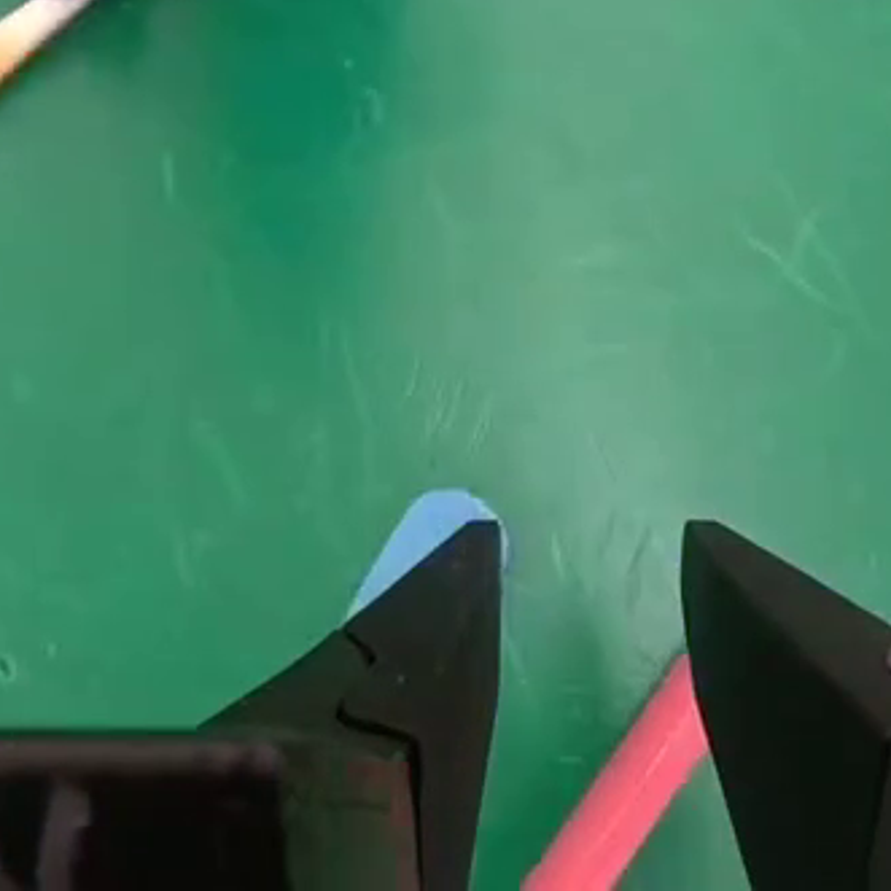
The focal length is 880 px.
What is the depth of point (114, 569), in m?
0.157
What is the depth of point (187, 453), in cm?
16.4
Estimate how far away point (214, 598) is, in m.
0.156
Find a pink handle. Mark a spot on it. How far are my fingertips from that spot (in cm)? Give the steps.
Where the fingertips would meet: at (593, 560), depth ≈ 10.9 cm
Pink handle: at (663, 746), depth ≈ 13.6 cm
Ahead = object depth - fingertip depth = 13.6 - 10.9 = 2.7 cm
Right of the fingertips ≈ 1.4 cm
Down from the fingertips ≈ 3.4 cm
Total distance = sqrt(ahead^2 + right^2 + down^2) = sqrt(2.7^2 + 1.4^2 + 3.4^2) = 4.6 cm
